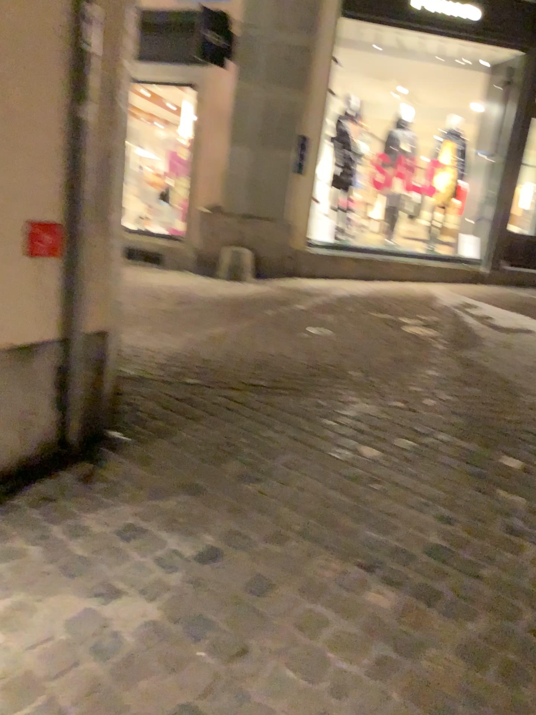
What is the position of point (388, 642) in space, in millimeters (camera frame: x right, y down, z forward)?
(314, 760, 1541)

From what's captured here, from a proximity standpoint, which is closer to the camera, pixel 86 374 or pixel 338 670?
pixel 338 670

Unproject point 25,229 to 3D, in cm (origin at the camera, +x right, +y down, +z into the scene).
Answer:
(-83, -42, 204)

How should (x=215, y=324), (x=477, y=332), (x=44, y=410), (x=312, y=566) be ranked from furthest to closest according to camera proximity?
(x=477, y=332) → (x=215, y=324) → (x=44, y=410) → (x=312, y=566)

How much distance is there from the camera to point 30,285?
2119 millimetres

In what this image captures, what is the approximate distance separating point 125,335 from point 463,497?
2.49 meters

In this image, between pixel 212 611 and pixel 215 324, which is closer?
pixel 212 611

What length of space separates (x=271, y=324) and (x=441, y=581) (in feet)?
9.82

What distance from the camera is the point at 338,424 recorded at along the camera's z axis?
272 cm

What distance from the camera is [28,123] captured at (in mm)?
1942

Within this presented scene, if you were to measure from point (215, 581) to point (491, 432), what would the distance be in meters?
1.63

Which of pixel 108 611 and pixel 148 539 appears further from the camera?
pixel 148 539

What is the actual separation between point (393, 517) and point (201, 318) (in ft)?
9.39

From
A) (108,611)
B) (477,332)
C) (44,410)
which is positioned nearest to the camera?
(108,611)

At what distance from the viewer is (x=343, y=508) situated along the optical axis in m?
2.08

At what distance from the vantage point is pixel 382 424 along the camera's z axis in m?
2.76

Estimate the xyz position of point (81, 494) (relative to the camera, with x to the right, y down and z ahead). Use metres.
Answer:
(-0.64, 0.50, 2.06)

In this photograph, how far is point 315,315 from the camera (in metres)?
4.98

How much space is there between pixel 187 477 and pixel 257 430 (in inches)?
19.2

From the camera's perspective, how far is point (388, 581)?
68.9 inches

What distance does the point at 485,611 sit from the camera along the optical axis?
167cm

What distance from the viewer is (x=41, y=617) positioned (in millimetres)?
1540

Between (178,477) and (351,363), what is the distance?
175 cm
